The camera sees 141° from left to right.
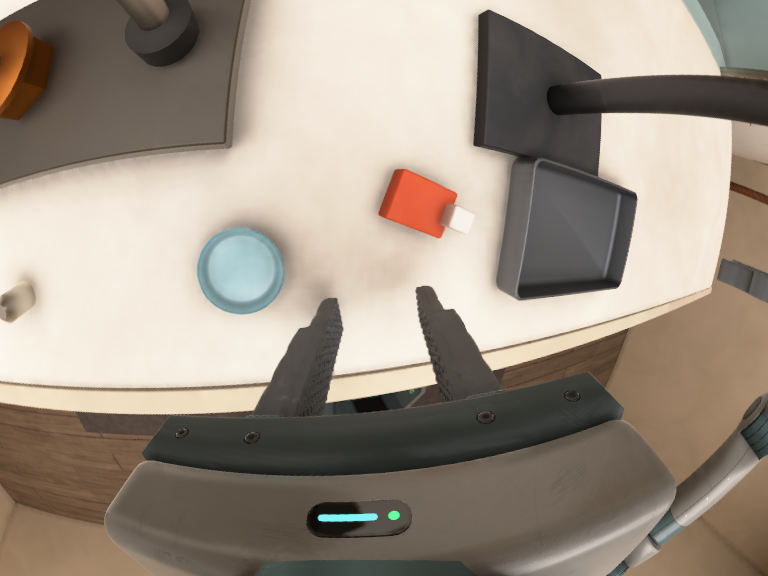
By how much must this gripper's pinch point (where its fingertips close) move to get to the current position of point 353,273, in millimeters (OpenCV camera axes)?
(-18, -24, 12)

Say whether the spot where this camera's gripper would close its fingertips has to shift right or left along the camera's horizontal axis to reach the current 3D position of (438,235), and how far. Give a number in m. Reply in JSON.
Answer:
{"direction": "right", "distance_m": 0.041}

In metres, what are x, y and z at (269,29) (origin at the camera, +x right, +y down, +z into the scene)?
(-0.073, -0.164, 0.141)

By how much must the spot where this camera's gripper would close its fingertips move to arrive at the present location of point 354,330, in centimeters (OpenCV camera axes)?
(-1.9, 1.8, 2.8)

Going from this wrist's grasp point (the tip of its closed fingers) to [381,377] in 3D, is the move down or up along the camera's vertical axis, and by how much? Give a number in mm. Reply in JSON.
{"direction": "down", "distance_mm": 61}

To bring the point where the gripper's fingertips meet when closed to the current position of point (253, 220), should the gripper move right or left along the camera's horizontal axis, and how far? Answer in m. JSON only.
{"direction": "left", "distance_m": 0.079}

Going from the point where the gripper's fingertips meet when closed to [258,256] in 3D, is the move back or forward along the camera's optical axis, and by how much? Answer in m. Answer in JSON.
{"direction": "back", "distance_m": 0.022}

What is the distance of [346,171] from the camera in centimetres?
19.3

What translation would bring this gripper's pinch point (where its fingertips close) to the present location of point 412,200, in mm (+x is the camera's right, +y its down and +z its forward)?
(22, -71, -11)

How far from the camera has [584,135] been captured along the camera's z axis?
0.766ft

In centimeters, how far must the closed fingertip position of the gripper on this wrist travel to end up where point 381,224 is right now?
5.8

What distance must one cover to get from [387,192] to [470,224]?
0.196 feet

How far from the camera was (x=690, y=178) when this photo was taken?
0.390m

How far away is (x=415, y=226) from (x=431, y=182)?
0.032m

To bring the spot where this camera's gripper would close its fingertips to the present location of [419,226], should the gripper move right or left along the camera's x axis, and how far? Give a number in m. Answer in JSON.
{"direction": "right", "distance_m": 0.027}

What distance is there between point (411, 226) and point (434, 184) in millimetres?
32

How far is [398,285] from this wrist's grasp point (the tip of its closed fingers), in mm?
35

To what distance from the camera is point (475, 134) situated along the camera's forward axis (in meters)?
0.210

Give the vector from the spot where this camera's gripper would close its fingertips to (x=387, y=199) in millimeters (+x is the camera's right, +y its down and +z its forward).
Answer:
(6, -72, -8)

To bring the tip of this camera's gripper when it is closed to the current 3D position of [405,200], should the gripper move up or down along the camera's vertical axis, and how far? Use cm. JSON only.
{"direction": "up", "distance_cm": 7.0}
